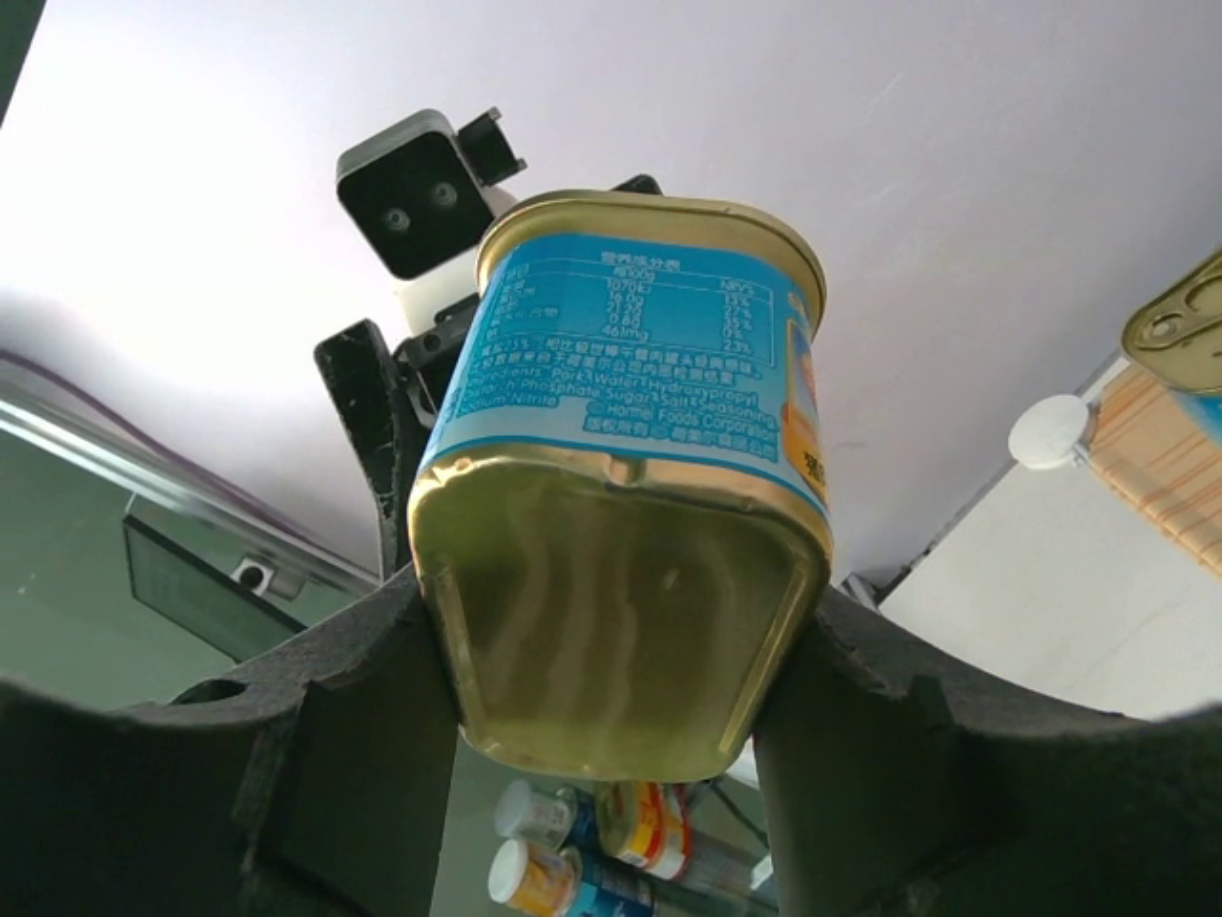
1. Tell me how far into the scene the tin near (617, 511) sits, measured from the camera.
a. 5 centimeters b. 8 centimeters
b
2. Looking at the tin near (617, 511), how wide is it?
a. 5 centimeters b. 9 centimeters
a
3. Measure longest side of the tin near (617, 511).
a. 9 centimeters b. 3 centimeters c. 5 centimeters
a
